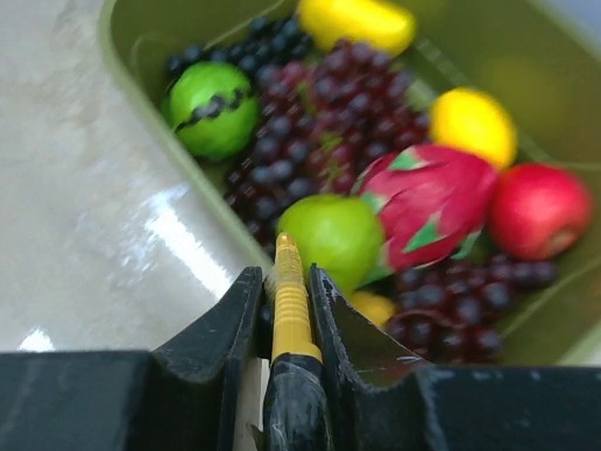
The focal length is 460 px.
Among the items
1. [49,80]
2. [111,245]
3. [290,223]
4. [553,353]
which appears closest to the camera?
[553,353]

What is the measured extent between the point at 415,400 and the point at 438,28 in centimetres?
44.3

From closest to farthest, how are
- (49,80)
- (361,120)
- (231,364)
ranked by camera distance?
(231,364) → (361,120) → (49,80)

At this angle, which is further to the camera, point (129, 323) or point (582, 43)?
point (129, 323)

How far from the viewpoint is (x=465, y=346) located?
0.286m

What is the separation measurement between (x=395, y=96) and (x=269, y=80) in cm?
10.9

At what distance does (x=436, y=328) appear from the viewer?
0.296 m

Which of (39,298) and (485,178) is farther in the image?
(39,298)

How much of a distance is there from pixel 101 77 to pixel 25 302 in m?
0.245

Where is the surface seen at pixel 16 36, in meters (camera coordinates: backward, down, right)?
(-0.500, -0.212, -0.319)

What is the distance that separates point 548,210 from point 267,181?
0.708 feet

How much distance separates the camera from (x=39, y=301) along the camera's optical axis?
1.347 feet

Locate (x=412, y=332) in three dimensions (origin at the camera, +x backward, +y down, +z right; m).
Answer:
(-0.303, 0.070, 0.074)

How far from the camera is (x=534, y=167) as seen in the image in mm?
370

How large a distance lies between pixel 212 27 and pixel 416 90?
0.204 meters

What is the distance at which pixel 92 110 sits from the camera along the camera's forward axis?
1.554ft

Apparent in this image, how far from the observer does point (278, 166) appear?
362mm

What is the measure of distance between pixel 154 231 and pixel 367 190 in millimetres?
212

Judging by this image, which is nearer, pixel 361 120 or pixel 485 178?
pixel 485 178

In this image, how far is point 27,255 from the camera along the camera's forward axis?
42.3 centimetres

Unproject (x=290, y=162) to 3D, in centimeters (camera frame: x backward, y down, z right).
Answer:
(-37.2, -5.1, -0.8)

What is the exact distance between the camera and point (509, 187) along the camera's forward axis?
0.367 meters

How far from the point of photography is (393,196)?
33.7 cm
